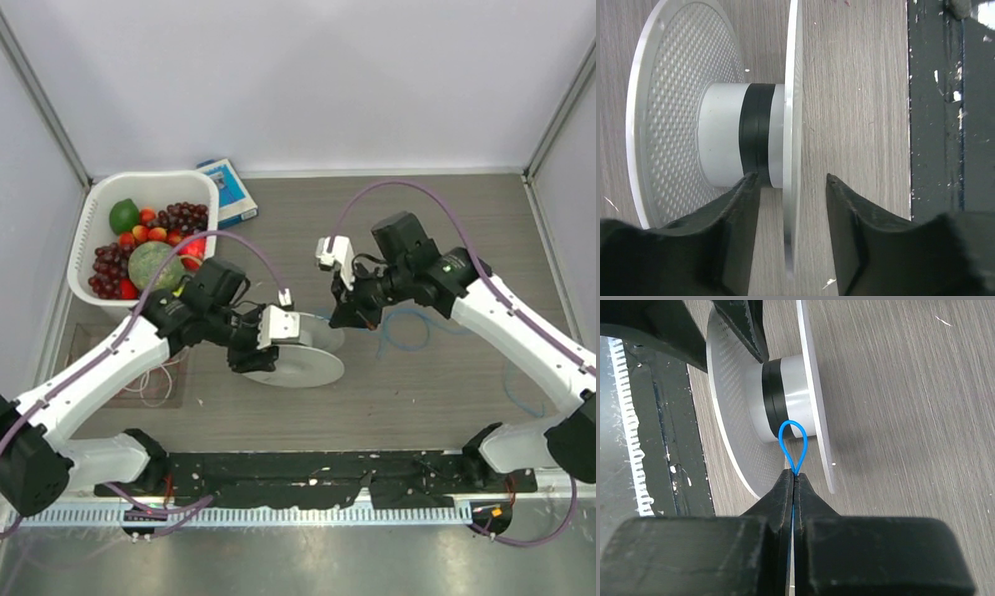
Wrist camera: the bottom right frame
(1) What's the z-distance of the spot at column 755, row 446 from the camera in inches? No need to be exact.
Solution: 8
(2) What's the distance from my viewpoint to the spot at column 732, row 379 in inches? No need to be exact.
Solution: 7
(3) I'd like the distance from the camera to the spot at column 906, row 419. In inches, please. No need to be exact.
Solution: 13
